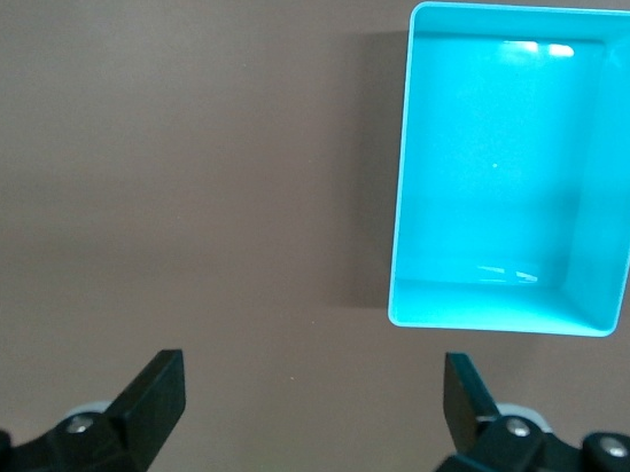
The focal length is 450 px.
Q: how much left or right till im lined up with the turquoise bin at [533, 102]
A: right: 22.7 cm
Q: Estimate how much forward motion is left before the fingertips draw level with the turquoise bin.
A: around 36.0 cm
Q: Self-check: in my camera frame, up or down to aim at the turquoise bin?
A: up
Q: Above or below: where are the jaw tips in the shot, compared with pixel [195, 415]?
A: above
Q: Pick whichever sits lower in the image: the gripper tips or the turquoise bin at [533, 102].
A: the gripper tips
